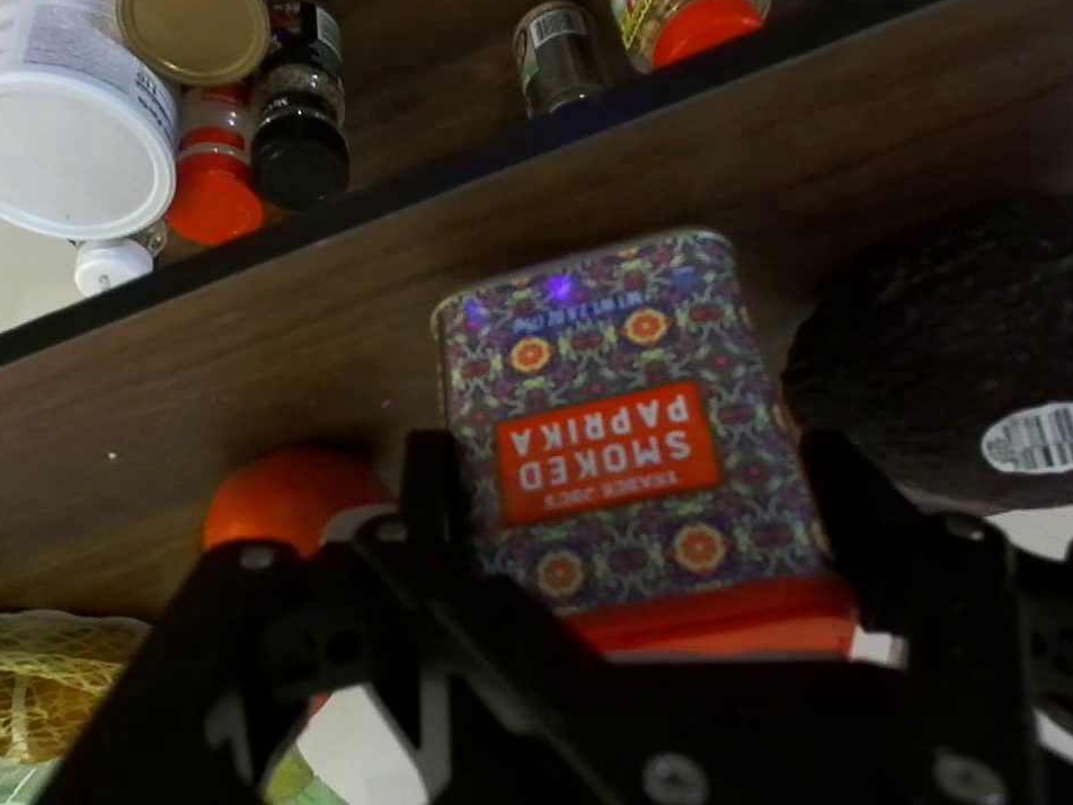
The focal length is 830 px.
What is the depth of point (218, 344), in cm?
21.1
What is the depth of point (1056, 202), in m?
0.176
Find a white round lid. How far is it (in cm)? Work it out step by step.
Location: (113, 262)
Opposite edges: (75, 275), (144, 248)
Span in pixels = √((144 − 75)² + (275 − 248)²) = 74 px
Physical span ≈ 4.0 cm
Depth = focal length × physical span / span in pixels = 830 × 4.0 / 74 = 44.9 cm
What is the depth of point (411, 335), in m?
0.218
